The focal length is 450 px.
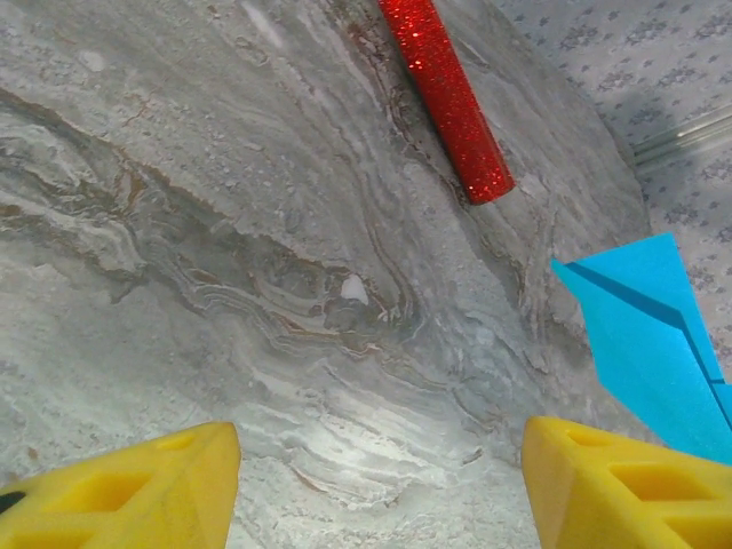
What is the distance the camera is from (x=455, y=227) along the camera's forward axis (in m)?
0.370

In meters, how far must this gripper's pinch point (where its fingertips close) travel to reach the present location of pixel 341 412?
0.168

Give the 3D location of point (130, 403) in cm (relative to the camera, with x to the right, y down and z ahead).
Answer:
(-10.1, 5.4, 18.7)

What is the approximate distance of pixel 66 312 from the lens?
0.591 feet

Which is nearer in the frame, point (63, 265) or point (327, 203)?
point (63, 265)

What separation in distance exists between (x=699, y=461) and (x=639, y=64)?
72.2 cm

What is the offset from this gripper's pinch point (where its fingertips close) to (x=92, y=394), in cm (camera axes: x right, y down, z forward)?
(-11.4, 1.3, 8.6)

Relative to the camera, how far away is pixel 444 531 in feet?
0.925

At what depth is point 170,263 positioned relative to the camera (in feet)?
0.696

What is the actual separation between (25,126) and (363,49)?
23.8 centimetres

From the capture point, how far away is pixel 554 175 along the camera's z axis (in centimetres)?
52.4

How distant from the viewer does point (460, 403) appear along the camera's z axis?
32.2 cm

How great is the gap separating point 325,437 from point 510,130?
38.1 centimetres

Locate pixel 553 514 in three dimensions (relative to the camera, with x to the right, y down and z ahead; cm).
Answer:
(3.2, 4.3, 8.0)

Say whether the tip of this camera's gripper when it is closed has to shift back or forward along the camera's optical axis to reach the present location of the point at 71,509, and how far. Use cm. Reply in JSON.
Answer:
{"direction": "back", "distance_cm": 2.8}

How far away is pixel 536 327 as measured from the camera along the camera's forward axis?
1.362 ft

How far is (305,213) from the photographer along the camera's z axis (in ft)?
0.896

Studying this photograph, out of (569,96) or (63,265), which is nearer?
(63,265)

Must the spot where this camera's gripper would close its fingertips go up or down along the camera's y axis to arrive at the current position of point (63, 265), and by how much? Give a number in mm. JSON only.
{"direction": "up", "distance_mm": 39}

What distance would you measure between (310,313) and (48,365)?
0.125 meters

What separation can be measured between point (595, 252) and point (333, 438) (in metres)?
0.441

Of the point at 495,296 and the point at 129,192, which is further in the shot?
the point at 495,296

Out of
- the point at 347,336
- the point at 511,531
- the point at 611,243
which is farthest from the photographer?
the point at 611,243

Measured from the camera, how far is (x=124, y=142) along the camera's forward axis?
0.212m

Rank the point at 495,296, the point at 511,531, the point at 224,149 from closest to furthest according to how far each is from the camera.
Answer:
the point at 224,149 → the point at 511,531 → the point at 495,296

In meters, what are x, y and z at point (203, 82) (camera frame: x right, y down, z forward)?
(-0.094, -0.107, 0.248)

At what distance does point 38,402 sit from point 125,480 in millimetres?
130
